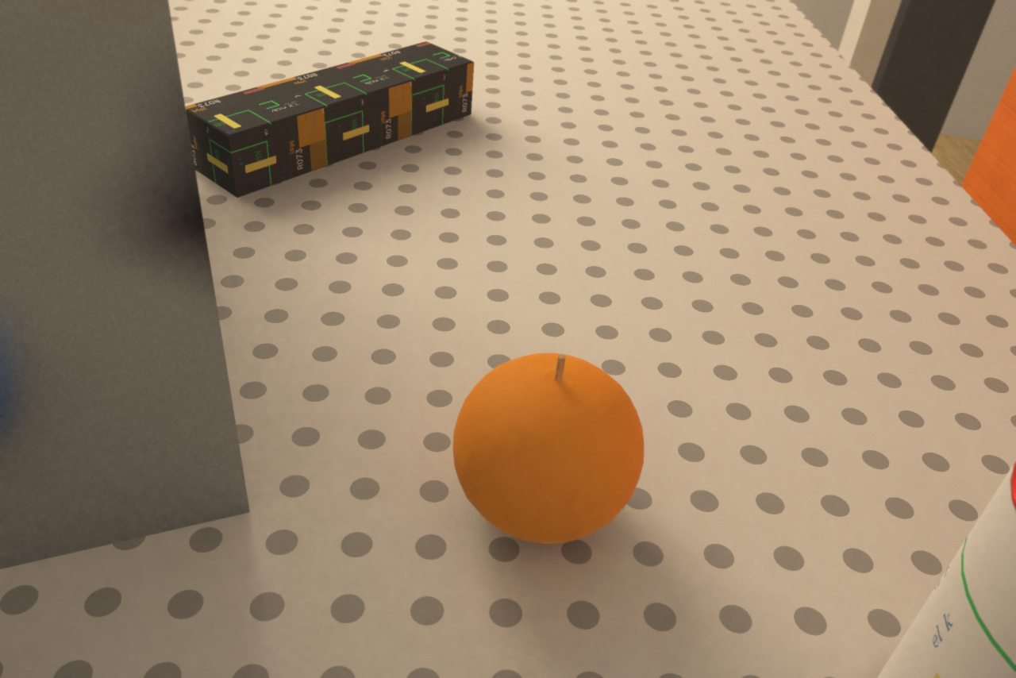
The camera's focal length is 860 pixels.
Determine the distance from the spot at pixel (x=760, y=387) to the box located at (x=326, y=116). I need it in centimeters. Use a full sentence.

Taking depth into account, the spot at pixel (x=760, y=387) and the box located at (x=326, y=116) are 29.0 cm apart.

How long would a straight line from the spot at pixel (x=950, y=145) to the spot at pixel (x=1009, y=105) be in centimeters? Use a full sentence.

The vector from the spot at pixel (x=950, y=145) to the spot at pixel (x=1009, y=105) has a length of 198.6 cm.

Using depth, how far is the spot at pixel (x=91, y=444) from the spot at pixel (x=222, y=526) in centimeters? Use a full sentence.

The spot at pixel (x=91, y=444) and the spot at pixel (x=222, y=526) sit about 5.8 cm from each other.

How far is the box located at (x=326, y=116) from where the picture was taken in centimeters? Use a full sentence.

In this image, the depth of the box located at (x=326, y=116) is roughly 49.9 cm.

